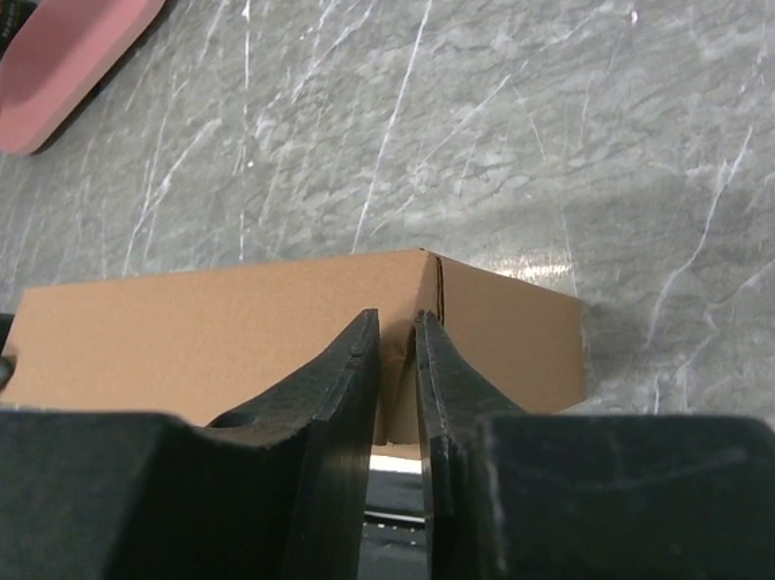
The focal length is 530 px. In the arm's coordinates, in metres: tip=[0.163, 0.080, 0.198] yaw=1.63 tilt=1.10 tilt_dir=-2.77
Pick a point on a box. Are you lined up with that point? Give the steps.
Box: pixel (186, 345)
Spot straight below the gripper: (479, 326)
Offset right in the picture ≈ -0.097 m
Offset up in the picture ≈ -0.008 m
Picture right, in the arm's axes = (cos(yaw), sin(yaw)) = (cos(1.63), sin(1.63)) = (-0.059, 0.998)
Picture up, in the arm's axes = (-sin(yaw), cos(yaw)) = (-0.998, -0.059)
Move = offset right · picture right + offset up · picture up = -0.097 · (-0.059, 0.998) + (-0.008) · (-0.998, -0.059) = (0.014, -0.096) m
Target = tip + move = (0.163, 0.080) + (0.014, -0.096) = (0.177, -0.016) m
Length of the move = √(0.014² + (-0.096)²) = 0.097 m
Lined up (within 0.02 m)? 0.097 ≥ 0.02, so no
